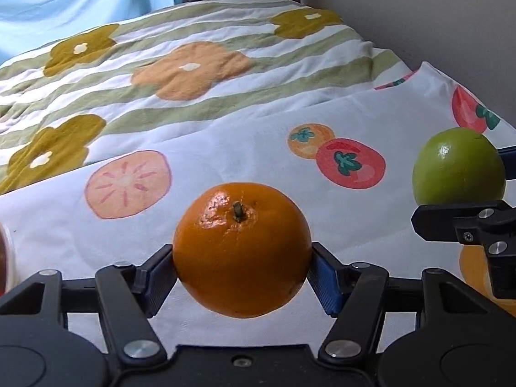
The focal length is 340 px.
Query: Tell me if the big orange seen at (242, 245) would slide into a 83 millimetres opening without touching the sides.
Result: Yes.
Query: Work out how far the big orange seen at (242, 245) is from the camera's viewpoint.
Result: The distance between the lens and the big orange seen at (242, 245) is 12.1 centimetres.
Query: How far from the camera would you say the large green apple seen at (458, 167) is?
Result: In this image, the depth of the large green apple seen at (458, 167) is roughly 14.2 centimetres.
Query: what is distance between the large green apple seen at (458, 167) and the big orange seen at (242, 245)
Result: The actual distance between the large green apple seen at (458, 167) and the big orange seen at (242, 245) is close to 11.1 centimetres.
